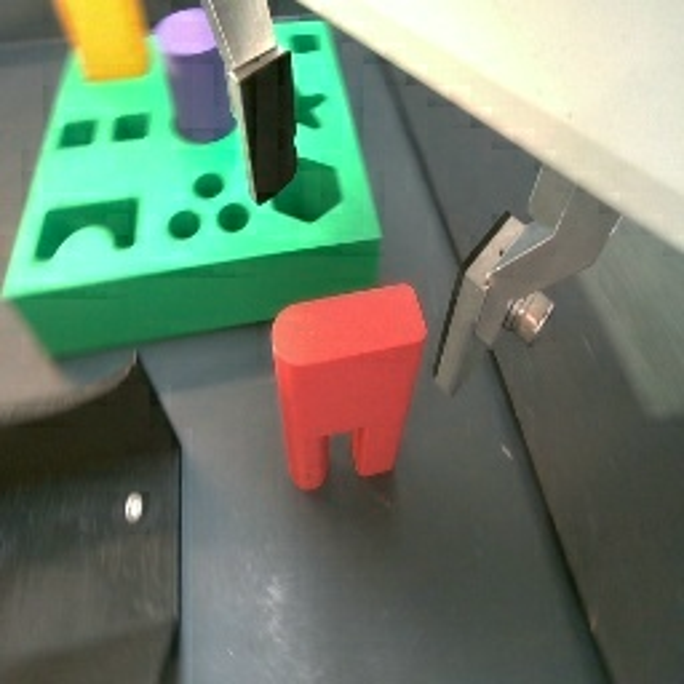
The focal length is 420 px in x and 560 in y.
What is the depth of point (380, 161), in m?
0.382
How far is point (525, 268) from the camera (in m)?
0.102
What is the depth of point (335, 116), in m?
0.326
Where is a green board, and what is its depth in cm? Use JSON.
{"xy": [100, 271], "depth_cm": 25.1}
